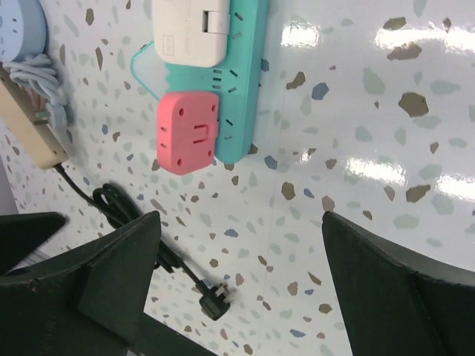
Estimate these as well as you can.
Operator: Are both of these false from the camera's view: 'the pale pink plug at [187, 118] is left of the gripper' and 'the gripper is right of the pale pink plug at [187, 118]'?
[A] no
[B] yes
Robot: A
Operator: If the socket at [38, 141] and the pale pink plug at [187, 118] were swept leftward together in the camera's view, which of the pale pink plug at [187, 118] or the socket at [38, 141] would be at the back, liable to be bumped from behind?
[A] the socket
[B] the pale pink plug
Robot: B
Operator: Is the pixel column number of the socket at [38, 141] lower than that of the image's centre column?
[A] no
[B] yes
Robot: B
